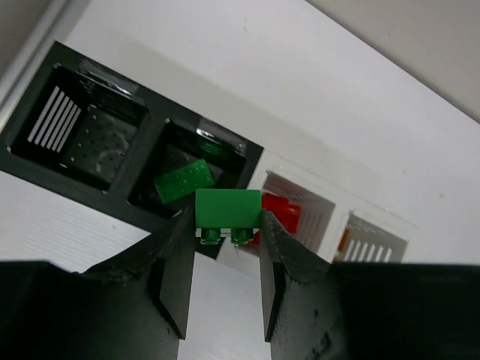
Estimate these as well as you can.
**Question:** Range to the green lego at pixel (174, 185)?
**Answer:** About 33.5 cm.

**Question:** You're trying to reach the green lego at pixel (174, 185). Move left or right?
**Answer:** Left.

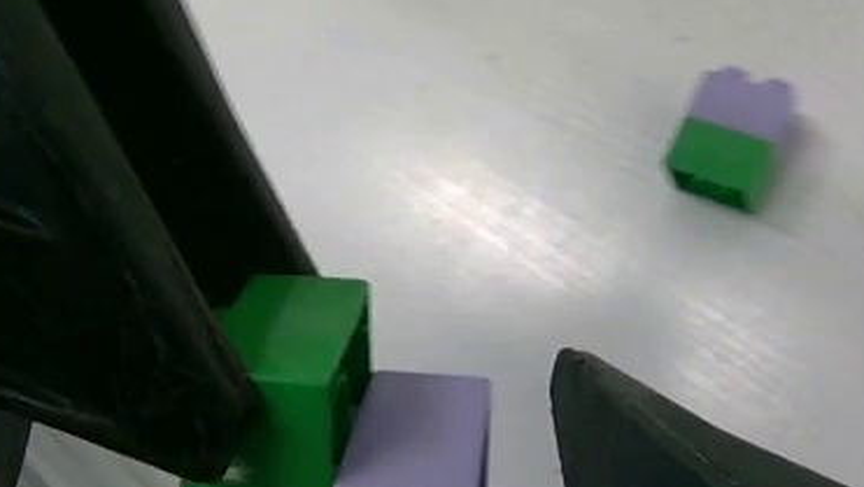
**Question:** Range to the green lego at pixel (299, 329)?
**Answer:** About 12.8 cm.

**Question:** You're trying to reach the lavender brick at pixel (413, 471). Move left or right?
**Answer:** Right.

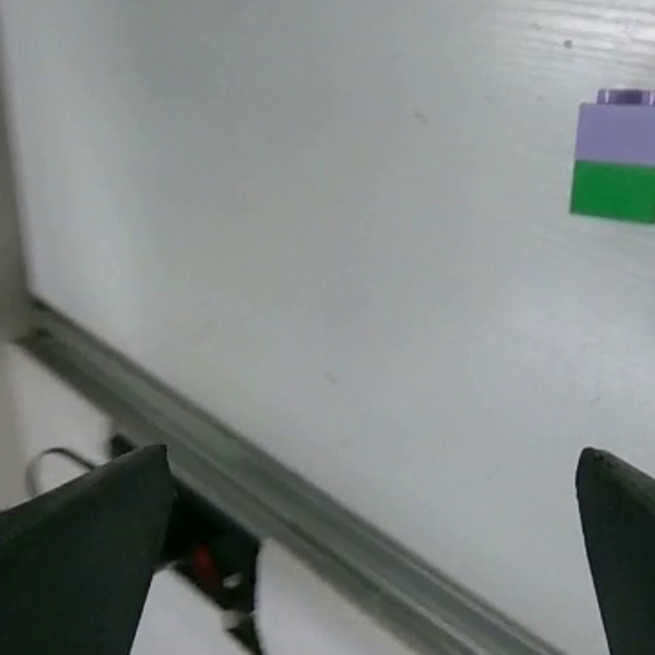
**Question:** Range to the green brick at pixel (630, 193)?
**Answer:** About 24.2 cm.

**Question:** You're trying to reach the green brick at pixel (630, 193). Move left or right?
**Answer:** Right.

